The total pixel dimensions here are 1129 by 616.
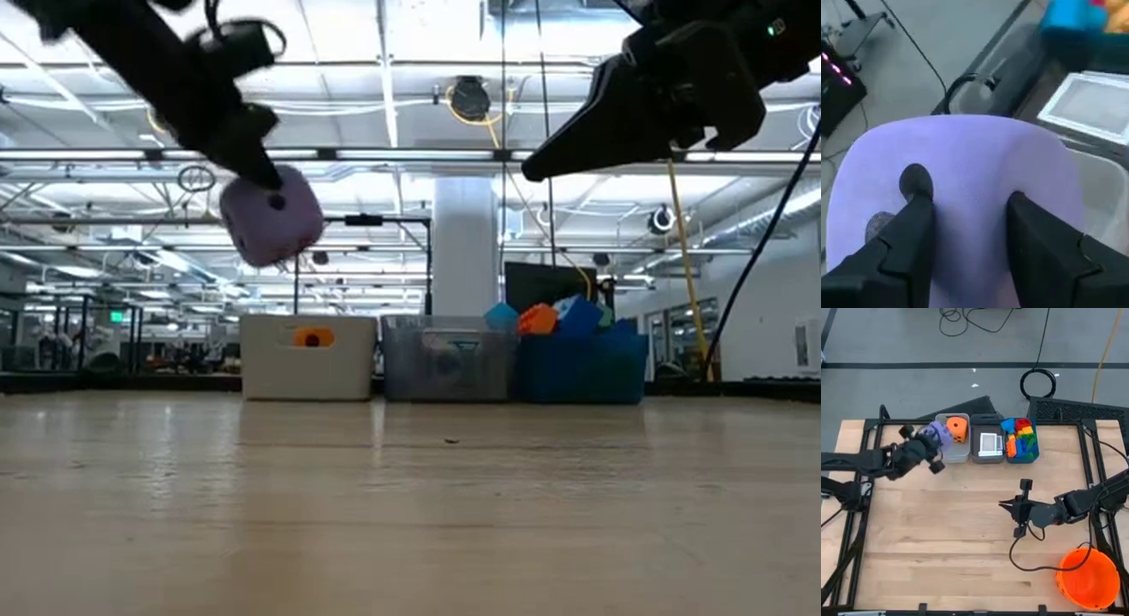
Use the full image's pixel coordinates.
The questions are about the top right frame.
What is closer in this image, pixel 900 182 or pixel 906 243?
pixel 906 243

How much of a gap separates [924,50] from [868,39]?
835 mm

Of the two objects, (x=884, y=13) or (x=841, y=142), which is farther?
(x=884, y=13)

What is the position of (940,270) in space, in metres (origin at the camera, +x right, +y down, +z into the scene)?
(-0.010, 0.032, 0.095)

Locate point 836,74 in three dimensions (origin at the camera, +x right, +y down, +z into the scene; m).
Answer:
(-0.924, -0.528, 2.172)

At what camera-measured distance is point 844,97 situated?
7.301 feet

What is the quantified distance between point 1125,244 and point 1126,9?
0.742 ft

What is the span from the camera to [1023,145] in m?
0.110

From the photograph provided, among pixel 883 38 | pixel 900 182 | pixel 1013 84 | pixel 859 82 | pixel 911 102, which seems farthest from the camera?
pixel 883 38

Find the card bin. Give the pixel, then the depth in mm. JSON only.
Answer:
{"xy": [1121, 109], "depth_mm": 317}

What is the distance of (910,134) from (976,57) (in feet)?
6.611

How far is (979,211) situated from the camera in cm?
9.3

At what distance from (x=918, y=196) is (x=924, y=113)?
1854mm

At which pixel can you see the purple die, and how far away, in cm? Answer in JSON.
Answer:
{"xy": [955, 188], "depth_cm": 9.5}

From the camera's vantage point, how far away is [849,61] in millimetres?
2514

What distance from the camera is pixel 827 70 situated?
7.009 feet

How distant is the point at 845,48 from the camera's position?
2.670 m

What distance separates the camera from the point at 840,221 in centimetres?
12.1

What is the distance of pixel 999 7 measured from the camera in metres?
2.273
